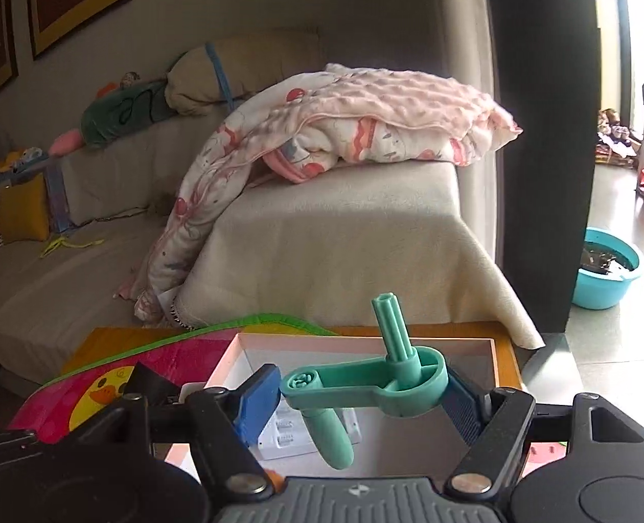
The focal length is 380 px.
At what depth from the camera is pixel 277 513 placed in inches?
1.90

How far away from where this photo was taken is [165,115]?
99.6 centimetres

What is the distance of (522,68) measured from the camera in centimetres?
62.4

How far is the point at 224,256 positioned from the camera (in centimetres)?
39.0

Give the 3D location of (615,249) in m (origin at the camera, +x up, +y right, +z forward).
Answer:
(0.061, 1.078, 1.108)

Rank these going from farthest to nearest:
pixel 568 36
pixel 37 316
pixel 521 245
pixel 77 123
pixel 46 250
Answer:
pixel 77 123 → pixel 46 250 → pixel 521 245 → pixel 37 316 → pixel 568 36

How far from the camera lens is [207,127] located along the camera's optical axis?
0.992 metres

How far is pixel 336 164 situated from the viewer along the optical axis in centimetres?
39.5

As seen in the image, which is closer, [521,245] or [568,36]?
[568,36]

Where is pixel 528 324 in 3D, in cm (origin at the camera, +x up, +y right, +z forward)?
(-6.0, 20.1, 33.0)

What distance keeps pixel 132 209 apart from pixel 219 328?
932mm

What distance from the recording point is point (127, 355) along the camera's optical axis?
39.8cm

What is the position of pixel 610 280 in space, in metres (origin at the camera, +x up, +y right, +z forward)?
(-0.047, 0.884, 0.930)

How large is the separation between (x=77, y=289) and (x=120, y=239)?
20.1 centimetres

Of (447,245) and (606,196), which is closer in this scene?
(447,245)

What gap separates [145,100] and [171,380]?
0.943 metres

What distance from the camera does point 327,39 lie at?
0.956m

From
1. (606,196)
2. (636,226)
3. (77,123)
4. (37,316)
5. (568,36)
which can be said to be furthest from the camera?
(606,196)

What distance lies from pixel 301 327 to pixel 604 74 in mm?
3584

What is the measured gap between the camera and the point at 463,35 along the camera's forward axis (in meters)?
0.510

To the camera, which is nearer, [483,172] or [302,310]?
[302,310]

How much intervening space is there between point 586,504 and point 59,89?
6.307 feet

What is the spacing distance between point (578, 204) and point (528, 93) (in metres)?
0.318
